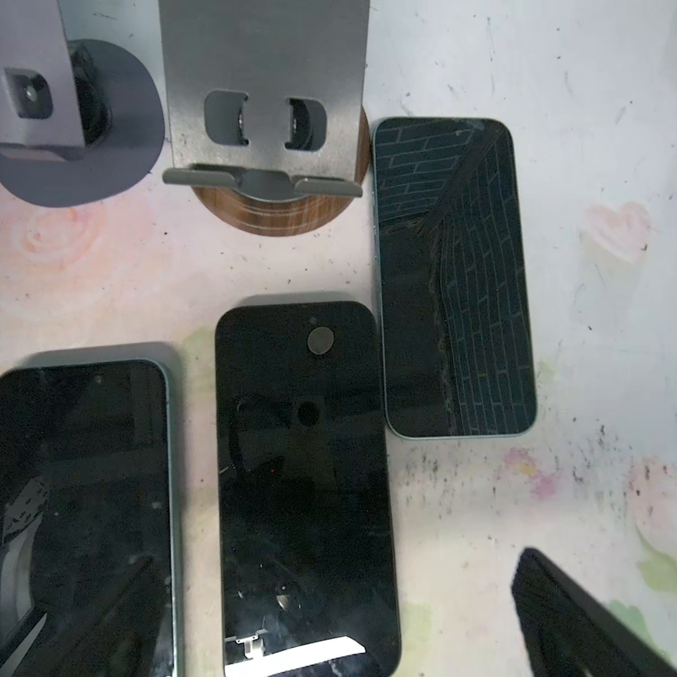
the black phone near [450, 243] L-R distance from jaws = 2.3 inches to the right
hand-cam up/down offset from the gripper's centerline to the black phone near [450, 243] = 1.9 inches up
forward distance from fingertips along the approach axis to the black phone near [450, 243] = 4.9 inches
